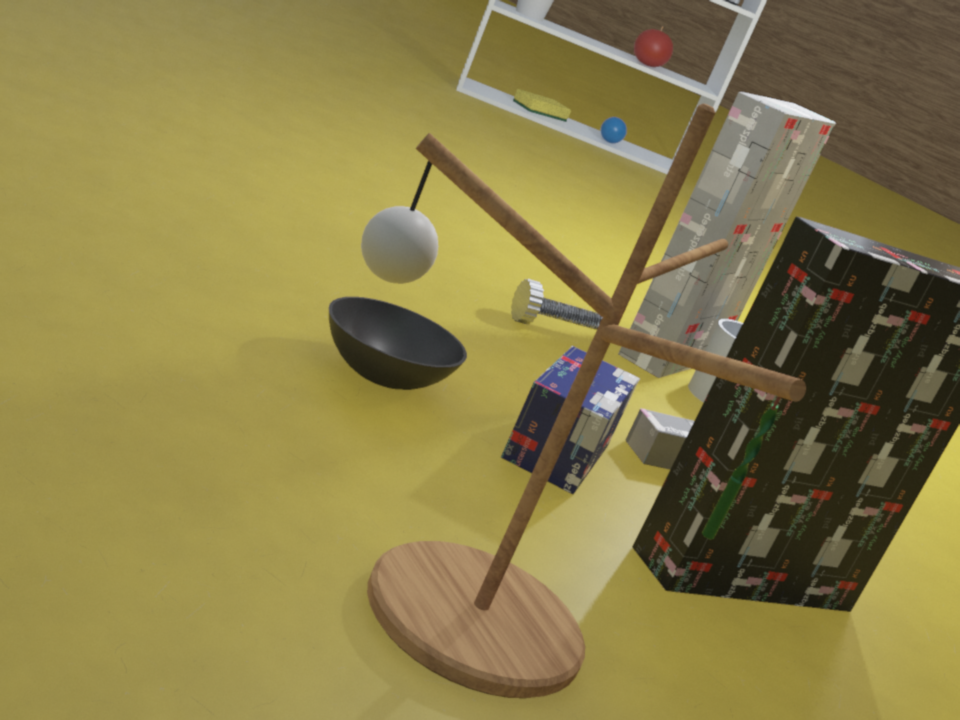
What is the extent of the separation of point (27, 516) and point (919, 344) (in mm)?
605

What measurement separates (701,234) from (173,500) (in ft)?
2.385

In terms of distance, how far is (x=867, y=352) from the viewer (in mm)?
865

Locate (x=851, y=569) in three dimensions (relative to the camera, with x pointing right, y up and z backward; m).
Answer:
(0.291, -0.164, -0.970)

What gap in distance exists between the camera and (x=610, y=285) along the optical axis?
164.1 cm

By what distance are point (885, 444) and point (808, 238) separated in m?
0.181

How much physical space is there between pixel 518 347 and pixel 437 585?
1.754 feet

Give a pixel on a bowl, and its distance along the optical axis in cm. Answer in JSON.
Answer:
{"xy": [393, 339], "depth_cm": 111.4}

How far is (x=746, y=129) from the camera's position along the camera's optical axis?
1.275 meters

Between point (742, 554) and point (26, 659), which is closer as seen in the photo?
point (26, 659)

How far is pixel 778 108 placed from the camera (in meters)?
1.268

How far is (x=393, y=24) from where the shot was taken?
3.205 metres

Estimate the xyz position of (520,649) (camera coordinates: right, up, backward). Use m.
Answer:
(0.024, -0.172, -0.736)

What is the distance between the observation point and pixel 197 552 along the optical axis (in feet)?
2.381

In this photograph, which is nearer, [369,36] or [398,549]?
[398,549]

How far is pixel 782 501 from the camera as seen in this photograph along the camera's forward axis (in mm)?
905

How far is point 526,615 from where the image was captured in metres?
0.774

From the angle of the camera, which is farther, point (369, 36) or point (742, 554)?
point (369, 36)
